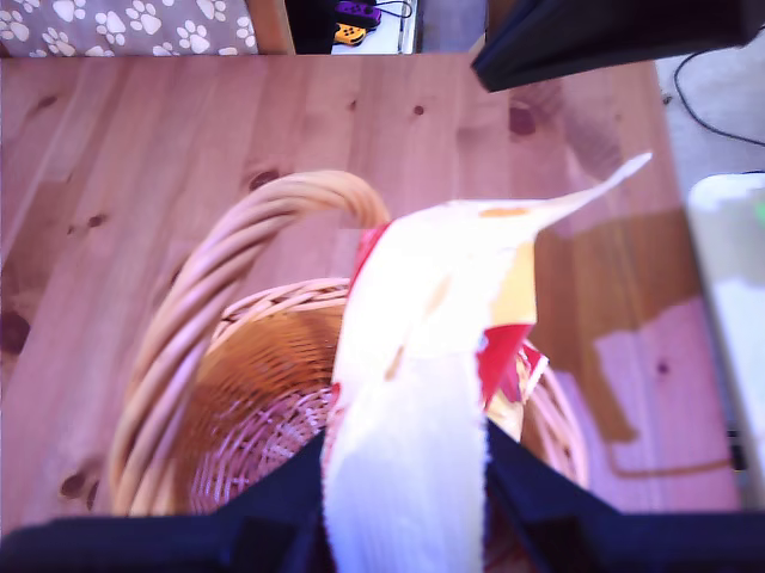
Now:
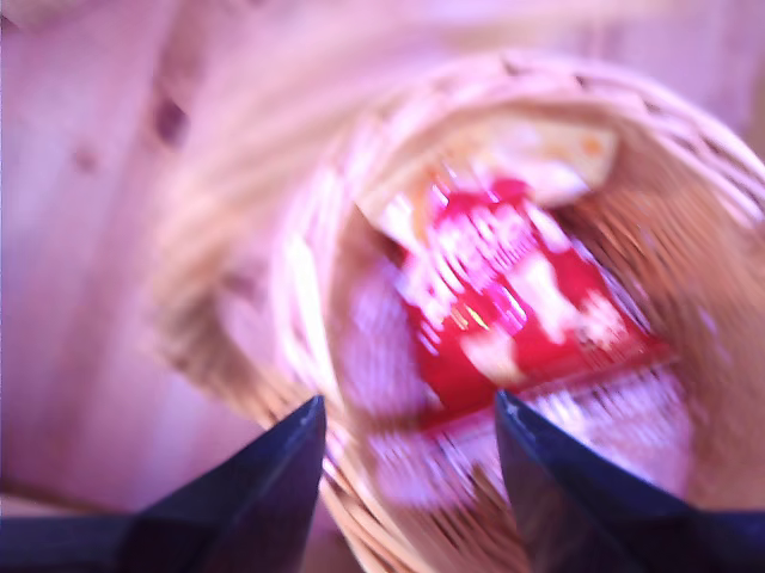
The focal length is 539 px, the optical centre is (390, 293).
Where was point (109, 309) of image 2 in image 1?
out of view
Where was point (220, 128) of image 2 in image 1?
[61, 336]
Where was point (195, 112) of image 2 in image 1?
[37, 323]
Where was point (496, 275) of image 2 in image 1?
hidden
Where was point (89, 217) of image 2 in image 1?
out of view
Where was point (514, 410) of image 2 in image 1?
on the gripper
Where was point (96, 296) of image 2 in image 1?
out of view
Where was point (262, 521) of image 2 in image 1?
on the gripper
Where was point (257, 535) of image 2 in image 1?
on the gripper
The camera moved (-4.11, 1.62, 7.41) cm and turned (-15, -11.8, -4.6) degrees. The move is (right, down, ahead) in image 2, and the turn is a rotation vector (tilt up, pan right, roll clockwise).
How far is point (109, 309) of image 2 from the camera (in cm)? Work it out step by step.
Match in image 1: out of view, so can't triangulate
Estimated depth ≈ 36.4 cm
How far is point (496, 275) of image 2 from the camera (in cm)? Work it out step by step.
Match in image 1: hidden, so can't triangulate
Estimated depth ≈ 24.4 cm
